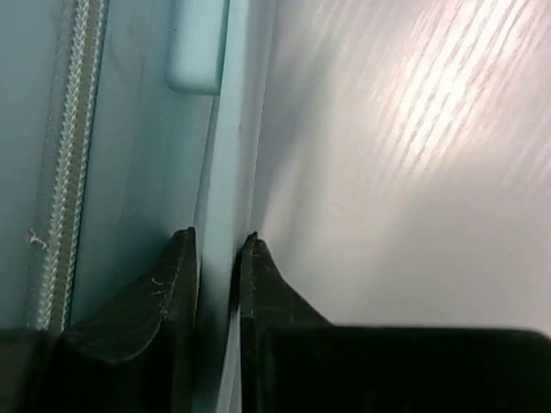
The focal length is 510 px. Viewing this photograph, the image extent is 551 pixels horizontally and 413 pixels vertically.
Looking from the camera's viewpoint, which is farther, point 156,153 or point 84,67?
point 156,153

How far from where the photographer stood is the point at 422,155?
0.192 m

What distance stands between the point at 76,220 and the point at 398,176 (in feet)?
0.413

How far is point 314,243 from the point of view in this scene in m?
0.207

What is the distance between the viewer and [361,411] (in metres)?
0.032

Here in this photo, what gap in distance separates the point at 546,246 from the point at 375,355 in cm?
17.2

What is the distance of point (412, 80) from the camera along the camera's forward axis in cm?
19.1

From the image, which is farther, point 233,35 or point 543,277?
point 543,277

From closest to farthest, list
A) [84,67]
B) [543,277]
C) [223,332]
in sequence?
[84,67] → [223,332] → [543,277]

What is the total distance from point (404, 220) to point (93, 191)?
0.405ft

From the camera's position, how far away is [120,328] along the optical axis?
8.1cm

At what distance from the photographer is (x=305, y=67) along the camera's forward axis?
0.203 meters

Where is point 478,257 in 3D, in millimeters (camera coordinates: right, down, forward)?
(74, 19, 189)

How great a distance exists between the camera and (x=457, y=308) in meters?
0.193

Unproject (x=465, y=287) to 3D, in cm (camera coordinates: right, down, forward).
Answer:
(7.0, 3.0, 19.1)

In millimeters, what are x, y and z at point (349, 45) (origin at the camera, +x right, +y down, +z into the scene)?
(29, -63, 197)

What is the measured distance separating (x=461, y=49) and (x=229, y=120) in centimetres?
10.3

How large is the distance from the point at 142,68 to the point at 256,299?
6.4 cm

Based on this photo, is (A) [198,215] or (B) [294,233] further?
(B) [294,233]

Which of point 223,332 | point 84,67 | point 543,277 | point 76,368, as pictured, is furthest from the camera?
point 543,277

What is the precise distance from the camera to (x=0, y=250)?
0.319 ft

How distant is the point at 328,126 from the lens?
0.202 meters
